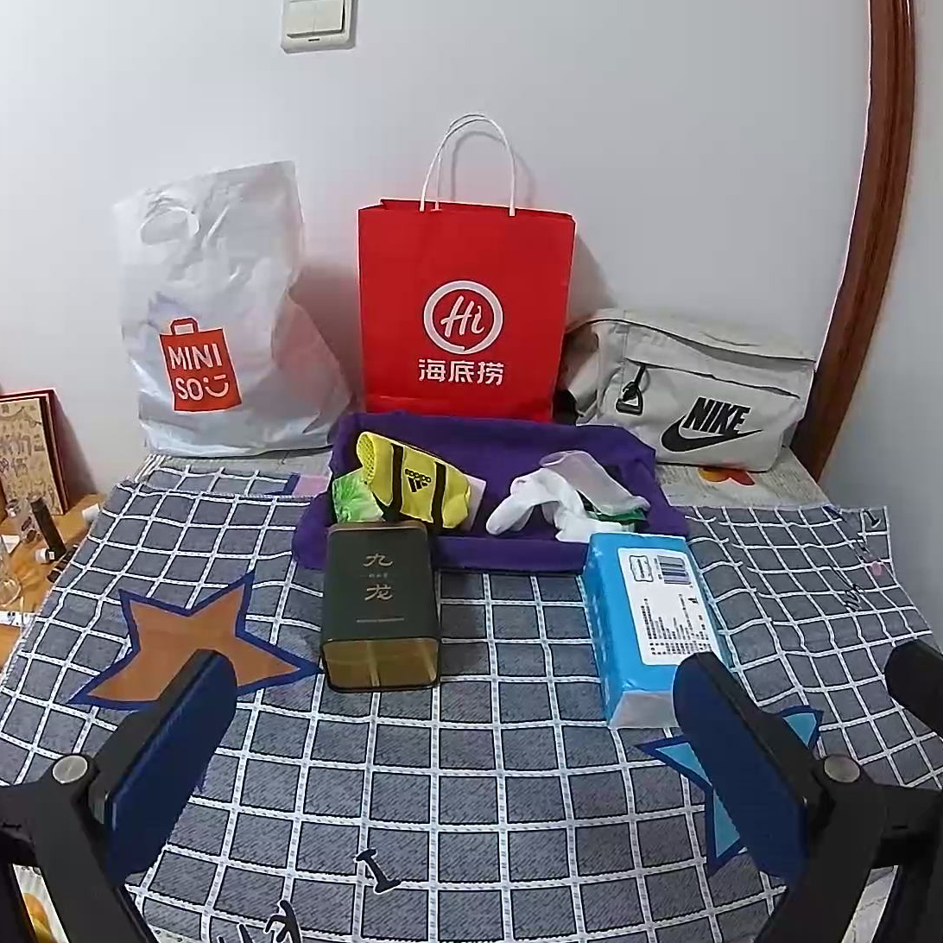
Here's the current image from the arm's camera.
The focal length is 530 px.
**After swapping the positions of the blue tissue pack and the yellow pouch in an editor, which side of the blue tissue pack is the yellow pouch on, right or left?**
right

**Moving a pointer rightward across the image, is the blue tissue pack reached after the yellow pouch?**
yes

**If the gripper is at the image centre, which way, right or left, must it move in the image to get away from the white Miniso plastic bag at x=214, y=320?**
right

